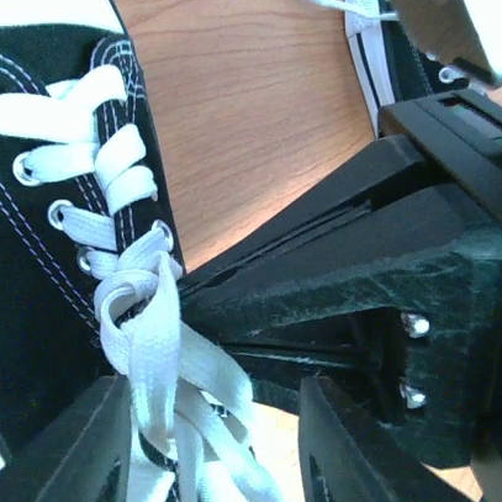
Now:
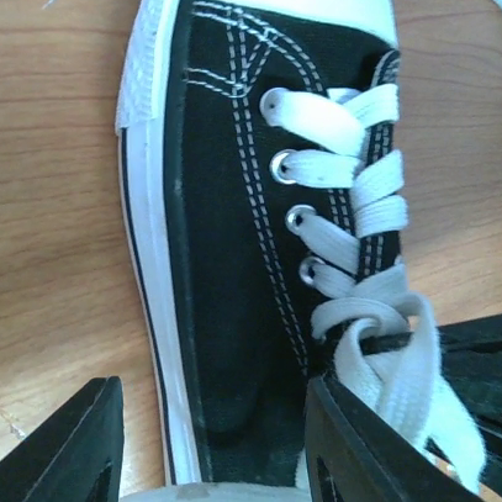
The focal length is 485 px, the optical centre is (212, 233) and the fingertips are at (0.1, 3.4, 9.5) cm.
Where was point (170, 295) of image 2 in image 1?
out of view
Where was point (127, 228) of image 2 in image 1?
out of view
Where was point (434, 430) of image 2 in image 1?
[183, 370]
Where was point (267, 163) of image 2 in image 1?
[8, 171]
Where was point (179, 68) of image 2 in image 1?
out of view
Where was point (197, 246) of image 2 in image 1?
out of view
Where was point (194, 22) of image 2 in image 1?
out of view
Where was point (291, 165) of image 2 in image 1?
[31, 167]
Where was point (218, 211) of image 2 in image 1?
out of view
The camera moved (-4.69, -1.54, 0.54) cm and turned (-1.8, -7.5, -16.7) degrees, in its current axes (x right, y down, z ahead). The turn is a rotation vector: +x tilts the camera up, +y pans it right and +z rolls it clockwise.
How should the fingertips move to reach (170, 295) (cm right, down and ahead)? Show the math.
Match in image 1: out of view, so can't triangulate
Depth ~ 12.6 cm
Right of the camera = (x - centre x) * depth / focal length = (170 - 212) * 12.6 / 485 = -1.1 cm
Down from the camera = (y - centre y) * depth / focal length = (295 - 233) * 12.6 / 485 = 1.6 cm
From the fingertips = (right, down, depth) - fingertips = (-1.1, 1.6, 12.6) - (0.1, 3.4, 9.5) = (-1.2, -1.8, 3.1) cm
Between the fingers? no
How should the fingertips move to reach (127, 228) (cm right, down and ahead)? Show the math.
Match in image 1: out of view, so can't triangulate
Depth ~ 13.7 cm
Right of the camera = (x - centre x) * depth / focal length = (127 - 212) * 13.7 / 485 = -2.4 cm
Down from the camera = (y - centre y) * depth / focal length = (228 - 233) * 13.7 / 485 = -0.1 cm
From the fingertips = (right, down, depth) - fingertips = (-2.4, -0.1, 13.7) - (0.1, 3.4, 9.5) = (-2.5, -3.5, 4.2) cm
Between the fingers? no
